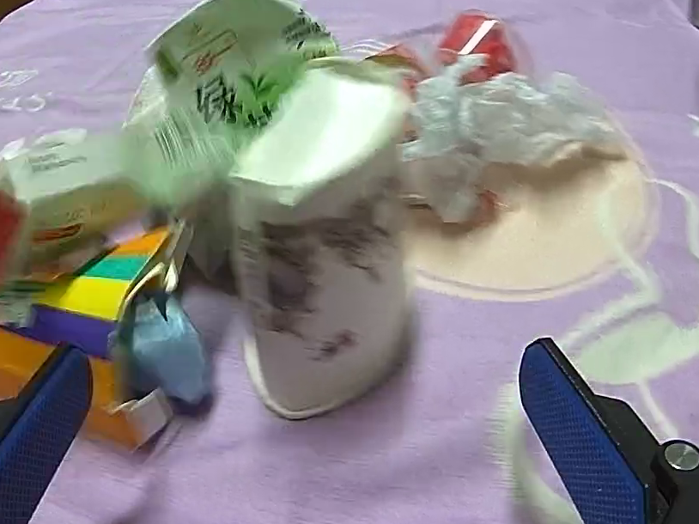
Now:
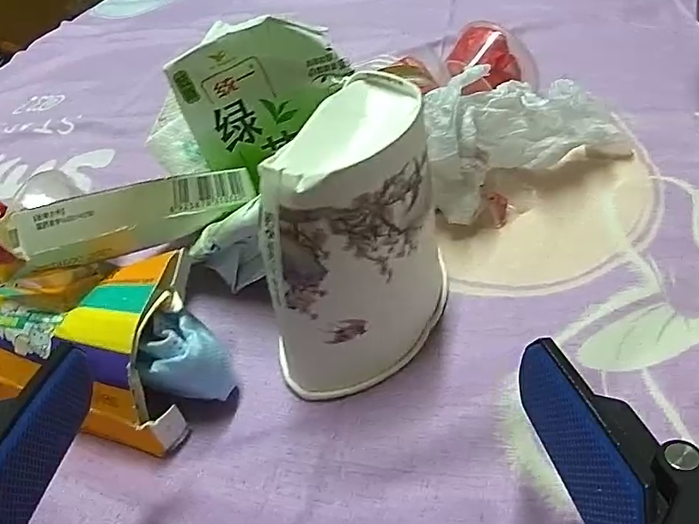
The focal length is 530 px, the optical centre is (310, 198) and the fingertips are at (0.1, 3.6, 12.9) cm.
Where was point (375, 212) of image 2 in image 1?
[361, 218]
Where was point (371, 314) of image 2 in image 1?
[360, 325]
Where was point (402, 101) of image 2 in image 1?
[390, 94]
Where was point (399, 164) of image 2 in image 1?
[386, 165]
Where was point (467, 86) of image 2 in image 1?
[464, 76]
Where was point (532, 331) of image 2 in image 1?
[529, 334]
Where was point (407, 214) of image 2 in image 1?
[393, 215]
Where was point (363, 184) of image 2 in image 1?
[351, 189]
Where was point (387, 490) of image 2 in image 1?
[375, 505]
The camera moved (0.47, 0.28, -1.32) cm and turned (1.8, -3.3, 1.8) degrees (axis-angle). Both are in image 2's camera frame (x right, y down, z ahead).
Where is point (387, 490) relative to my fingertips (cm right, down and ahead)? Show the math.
In image 1: (375, 505)
Lens distortion: too large to triangulate
Depth by eye ≈ 12.9 cm
Right of the camera ≈ 2.1 cm
Down from the camera ≈ 8.0 cm
From the fingertips = (right, down, depth) − fingertips = (2.1, 8.0, 12.9) − (0.1, 3.6, 12.9) = (2.0, 4.4, 0.0) cm
Between the fingers? no
